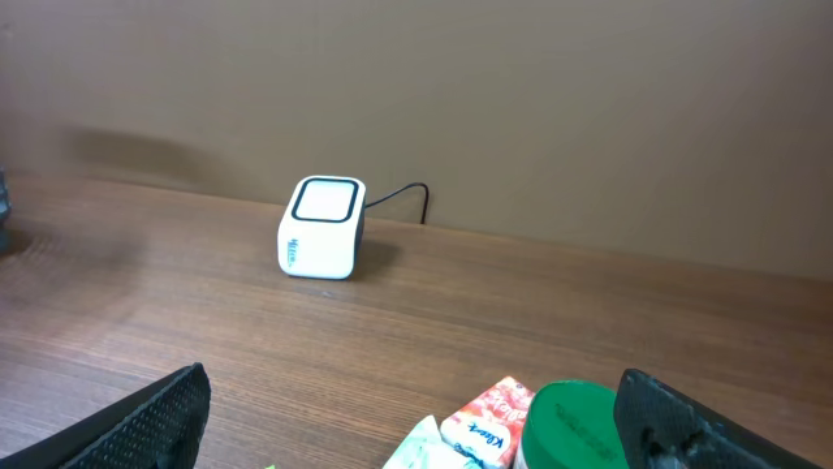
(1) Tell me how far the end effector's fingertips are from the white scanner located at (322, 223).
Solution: 0.400 meters.
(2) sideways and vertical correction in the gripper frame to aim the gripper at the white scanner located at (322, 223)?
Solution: Left by 0.105 meters, then down by 0.118 meters.
